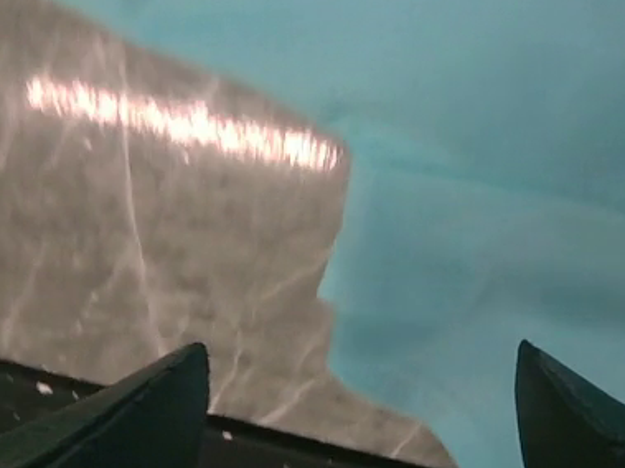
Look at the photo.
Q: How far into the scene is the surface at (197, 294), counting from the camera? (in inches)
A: I'd estimate 9.6 inches.
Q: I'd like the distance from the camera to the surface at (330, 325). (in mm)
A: Close to 233 millimeters.
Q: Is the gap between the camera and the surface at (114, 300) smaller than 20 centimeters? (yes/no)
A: no
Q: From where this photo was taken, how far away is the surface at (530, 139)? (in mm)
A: Its depth is about 196 millimeters.
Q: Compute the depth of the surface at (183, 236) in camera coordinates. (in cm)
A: 23.7 centimeters.
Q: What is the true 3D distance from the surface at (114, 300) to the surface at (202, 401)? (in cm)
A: My estimate is 11.9 centimeters.
